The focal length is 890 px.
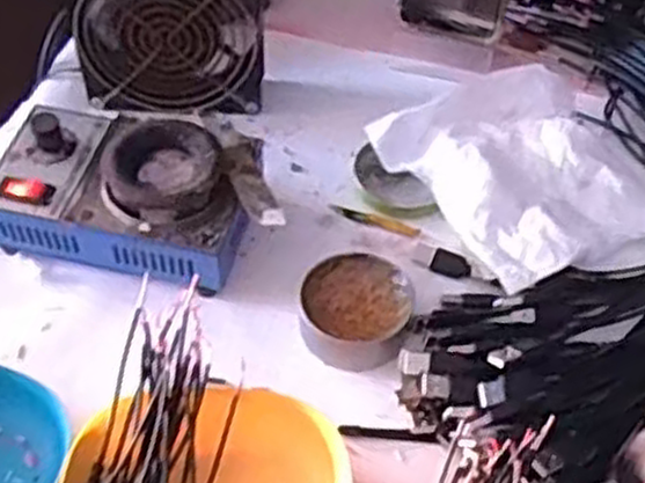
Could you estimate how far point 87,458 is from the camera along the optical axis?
432 mm

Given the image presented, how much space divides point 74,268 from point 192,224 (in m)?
0.084

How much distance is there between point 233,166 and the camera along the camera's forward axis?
0.527 meters

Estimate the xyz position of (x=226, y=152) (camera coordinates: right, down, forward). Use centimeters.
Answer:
(-5.6, -5.0, 52.9)

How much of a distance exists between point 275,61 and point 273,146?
0.271 ft

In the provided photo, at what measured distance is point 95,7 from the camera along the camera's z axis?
57.0 cm

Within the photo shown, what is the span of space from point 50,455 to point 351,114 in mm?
311

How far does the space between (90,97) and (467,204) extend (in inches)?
10.63

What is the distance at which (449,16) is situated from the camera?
2.164 ft

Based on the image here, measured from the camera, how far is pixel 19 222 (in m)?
0.525

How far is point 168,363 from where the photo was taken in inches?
17.87

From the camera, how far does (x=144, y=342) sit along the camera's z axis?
459mm

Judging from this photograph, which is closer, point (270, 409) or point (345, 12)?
point (270, 409)

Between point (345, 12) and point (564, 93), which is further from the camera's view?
point (345, 12)

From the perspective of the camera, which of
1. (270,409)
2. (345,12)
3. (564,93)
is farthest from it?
(345,12)

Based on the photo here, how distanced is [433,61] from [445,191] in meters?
0.139

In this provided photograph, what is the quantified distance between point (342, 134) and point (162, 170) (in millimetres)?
148

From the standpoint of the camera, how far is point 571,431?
45.2 cm

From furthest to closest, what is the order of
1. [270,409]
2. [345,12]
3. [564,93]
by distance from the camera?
[345,12] → [564,93] → [270,409]

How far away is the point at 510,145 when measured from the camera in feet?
1.943

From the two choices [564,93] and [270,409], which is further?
[564,93]

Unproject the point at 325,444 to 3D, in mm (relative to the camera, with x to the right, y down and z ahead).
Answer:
(2, 105, 453)

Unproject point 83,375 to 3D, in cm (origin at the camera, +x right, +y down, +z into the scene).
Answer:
(-13.4, 7.6, 49.5)
